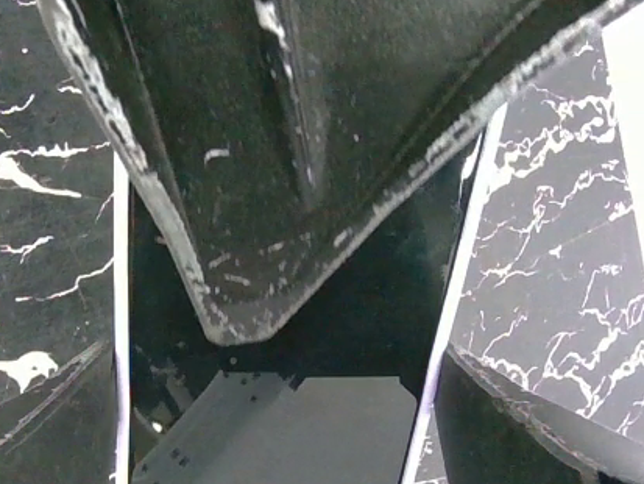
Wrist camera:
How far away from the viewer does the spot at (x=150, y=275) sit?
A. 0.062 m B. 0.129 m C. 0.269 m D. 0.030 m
B
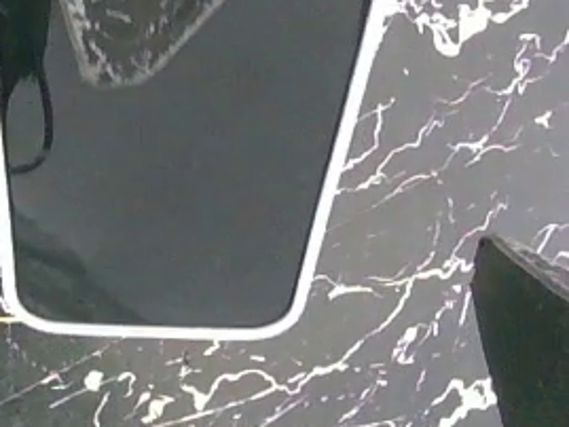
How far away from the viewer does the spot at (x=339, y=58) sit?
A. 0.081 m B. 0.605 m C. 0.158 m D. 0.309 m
C
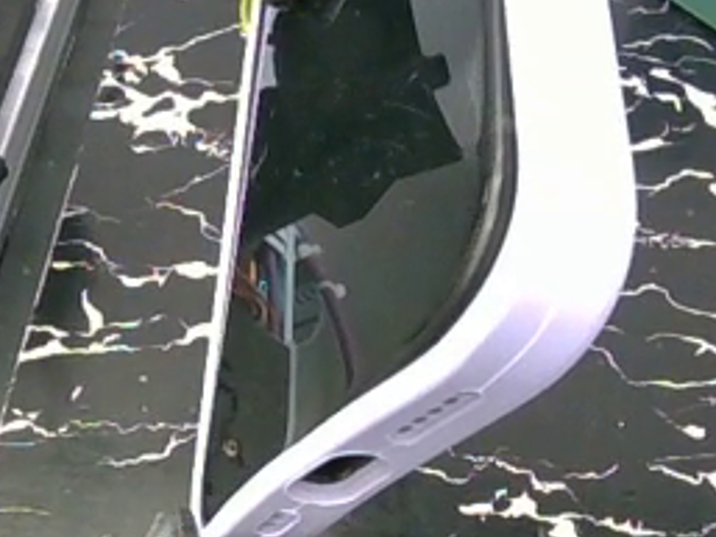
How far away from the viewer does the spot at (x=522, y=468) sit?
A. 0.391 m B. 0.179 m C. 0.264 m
A
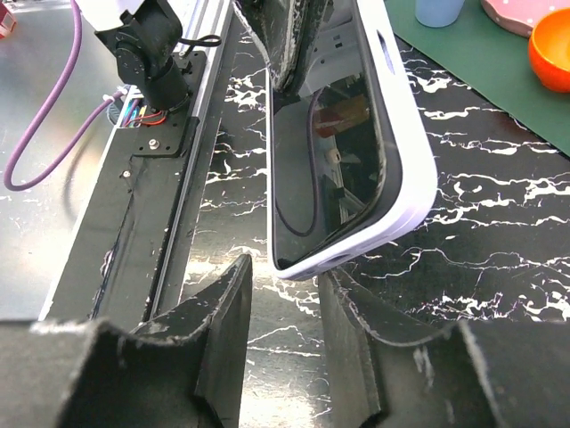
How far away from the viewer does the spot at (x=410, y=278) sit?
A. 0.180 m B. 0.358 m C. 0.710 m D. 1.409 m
B
